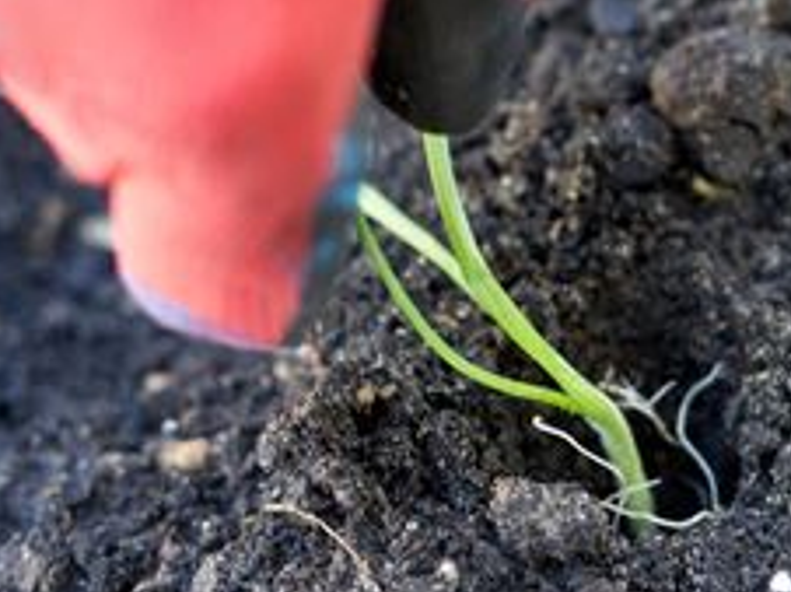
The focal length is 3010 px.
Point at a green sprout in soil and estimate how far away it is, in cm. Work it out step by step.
Location: (516, 331)
Opposite edges: (372, 187), (698, 516)
Apparent size = √((698 − 372)² + (516 − 187)²) = 463 px
True size ≈ 5.9 cm
Distance = focal length × true size ÷ apparent size = 3010 × 5.9 ÷ 463 = 38.4 cm
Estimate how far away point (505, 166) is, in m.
0.423
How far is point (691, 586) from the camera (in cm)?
37.8
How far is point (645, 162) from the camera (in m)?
0.421
